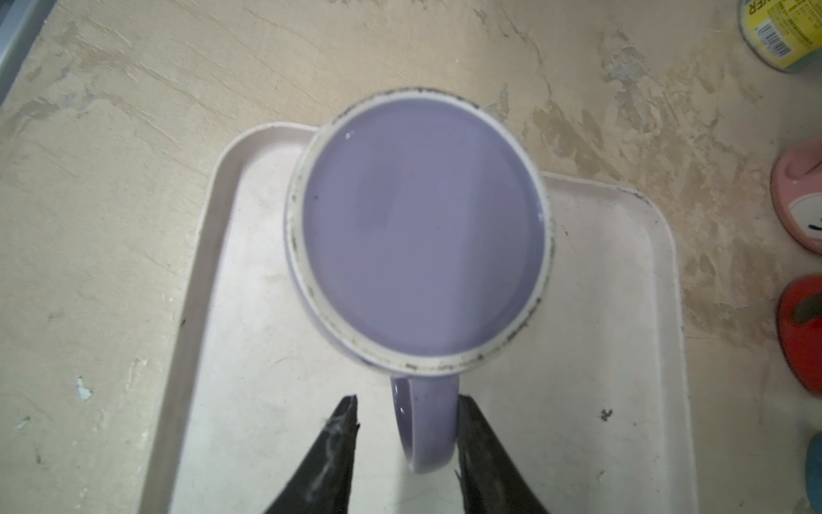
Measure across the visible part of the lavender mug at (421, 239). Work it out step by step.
Actual span ~ 7.0 cm
Edges: (339, 116), (495, 351)
Span in the image = sqrt((495 - 339)**2 + (351 - 116)**2) = 282 px
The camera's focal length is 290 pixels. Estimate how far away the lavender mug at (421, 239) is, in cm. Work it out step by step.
Depth = focal length * actual span / span in the image = 290 * 7.0 / 282 = 7.2 cm
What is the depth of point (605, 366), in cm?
17.2
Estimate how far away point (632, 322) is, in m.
0.18
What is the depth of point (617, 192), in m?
0.18
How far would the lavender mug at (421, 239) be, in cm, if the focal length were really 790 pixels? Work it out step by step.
Depth = focal length * actual span / span in the image = 790 * 7.0 / 282 = 19.6 cm
